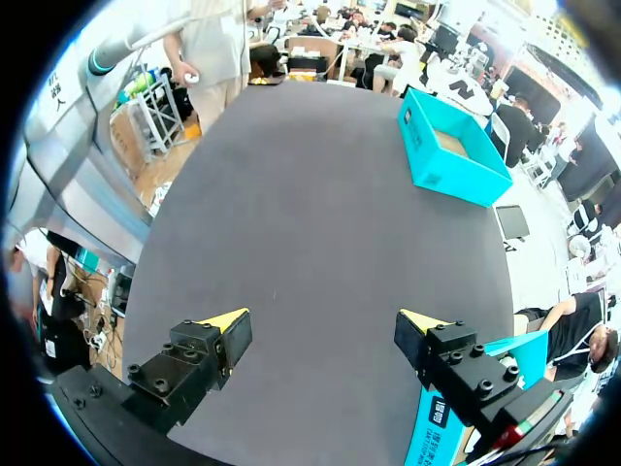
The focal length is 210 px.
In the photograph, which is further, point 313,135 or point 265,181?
point 313,135

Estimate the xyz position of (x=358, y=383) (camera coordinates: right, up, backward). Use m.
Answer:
(0.059, -0.253, -0.288)

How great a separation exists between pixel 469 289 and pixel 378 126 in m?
0.565

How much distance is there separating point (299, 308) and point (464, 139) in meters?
0.850

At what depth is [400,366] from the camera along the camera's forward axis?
305 mm

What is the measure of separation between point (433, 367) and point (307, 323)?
0.957 feet

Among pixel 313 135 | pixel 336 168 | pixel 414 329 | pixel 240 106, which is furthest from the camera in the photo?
pixel 240 106

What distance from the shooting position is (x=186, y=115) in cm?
174.0

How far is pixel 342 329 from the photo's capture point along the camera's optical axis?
0.329 m

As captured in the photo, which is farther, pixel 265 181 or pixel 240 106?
pixel 240 106

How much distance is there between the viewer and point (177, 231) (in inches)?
14.57

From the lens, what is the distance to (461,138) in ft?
2.074

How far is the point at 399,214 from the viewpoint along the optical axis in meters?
0.446

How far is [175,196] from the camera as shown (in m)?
0.407

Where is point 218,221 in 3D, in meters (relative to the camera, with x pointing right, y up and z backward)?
(-0.225, 0.036, -0.391)

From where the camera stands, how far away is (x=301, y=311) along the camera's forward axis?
0.337 meters

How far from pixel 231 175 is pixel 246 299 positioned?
0.301 meters

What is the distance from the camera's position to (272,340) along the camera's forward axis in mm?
309

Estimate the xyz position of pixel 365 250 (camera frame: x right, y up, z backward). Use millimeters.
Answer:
(80, -24, -397)

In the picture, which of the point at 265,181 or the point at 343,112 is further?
the point at 343,112

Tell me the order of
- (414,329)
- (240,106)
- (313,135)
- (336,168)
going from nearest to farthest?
(414,329)
(336,168)
(313,135)
(240,106)

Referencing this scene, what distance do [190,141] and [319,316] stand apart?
2111 mm

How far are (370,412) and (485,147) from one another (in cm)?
82.2
